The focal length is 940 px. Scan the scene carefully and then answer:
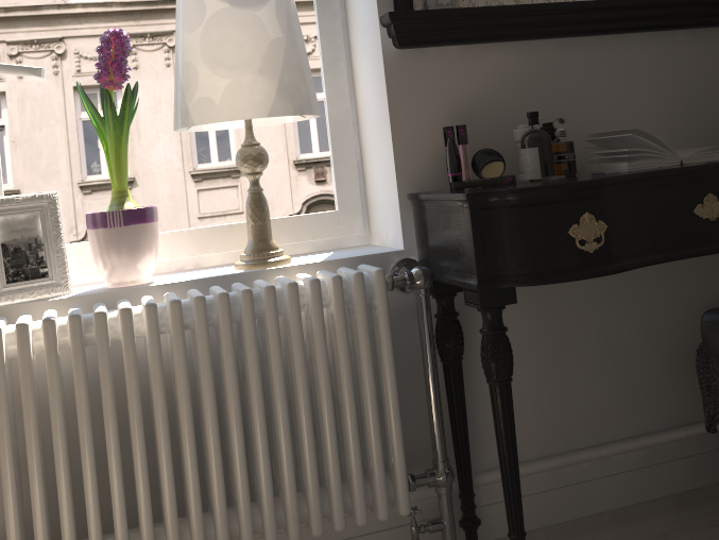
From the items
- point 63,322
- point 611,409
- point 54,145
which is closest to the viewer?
point 63,322

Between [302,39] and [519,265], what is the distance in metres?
0.73

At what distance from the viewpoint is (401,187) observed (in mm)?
2186

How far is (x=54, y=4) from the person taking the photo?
2174 mm

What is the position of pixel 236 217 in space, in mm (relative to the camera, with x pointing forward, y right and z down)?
(2338, -305, -131)

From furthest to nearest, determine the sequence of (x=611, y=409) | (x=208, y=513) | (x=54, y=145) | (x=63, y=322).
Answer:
(x=611, y=409)
(x=54, y=145)
(x=208, y=513)
(x=63, y=322)

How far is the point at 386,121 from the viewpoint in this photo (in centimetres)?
219

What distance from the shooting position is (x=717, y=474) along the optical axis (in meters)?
2.47

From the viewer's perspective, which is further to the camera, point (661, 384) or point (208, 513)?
point (661, 384)

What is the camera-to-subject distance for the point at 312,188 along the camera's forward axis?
2.39 metres

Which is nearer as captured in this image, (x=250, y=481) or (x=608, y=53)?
(x=250, y=481)

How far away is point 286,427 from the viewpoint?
1982mm

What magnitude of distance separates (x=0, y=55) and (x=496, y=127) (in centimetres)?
118

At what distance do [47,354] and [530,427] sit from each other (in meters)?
1.13

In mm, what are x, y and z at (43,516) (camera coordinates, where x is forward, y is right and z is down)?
(1862, -589, 451)

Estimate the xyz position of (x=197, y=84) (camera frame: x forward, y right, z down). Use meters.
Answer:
(2.02, -0.35, -0.40)

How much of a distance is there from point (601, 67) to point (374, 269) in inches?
32.4

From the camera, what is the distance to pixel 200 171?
2.30m

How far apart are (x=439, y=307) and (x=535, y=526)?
0.59 m

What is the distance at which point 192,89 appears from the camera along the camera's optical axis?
203 cm

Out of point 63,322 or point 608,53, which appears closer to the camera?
point 63,322

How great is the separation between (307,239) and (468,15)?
690mm

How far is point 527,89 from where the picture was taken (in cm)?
226
